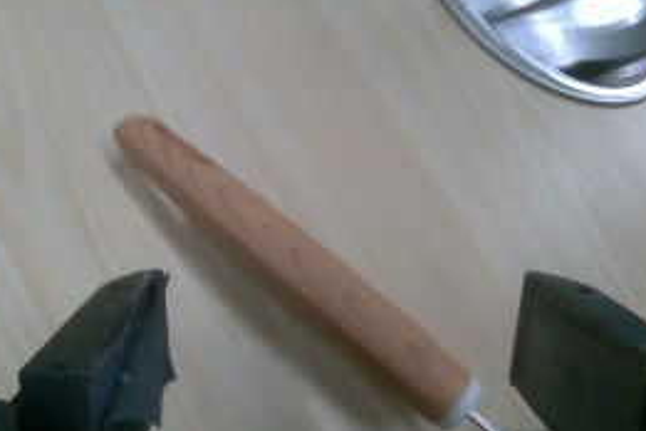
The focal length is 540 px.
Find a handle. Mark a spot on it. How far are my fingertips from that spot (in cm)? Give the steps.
Where the fingertips would meet: at (333, 298), depth ≈ 11.2 cm
Handle: at (407, 362), depth ≈ 13.6 cm
Forward = object depth - fingertip depth = 13.6 - 11.2 = 2.4 cm
Right of the fingertips ≈ 2.0 cm
Down from the fingertips ≈ 1.8 cm
Straight-line distance = sqrt(forward^2 + right^2 + down^2) = sqrt(2.4^2 + 2.0^2 + 1.8^2) = 3.6 cm
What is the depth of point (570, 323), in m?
0.09
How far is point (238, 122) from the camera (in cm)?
18.2
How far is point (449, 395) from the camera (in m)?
0.14
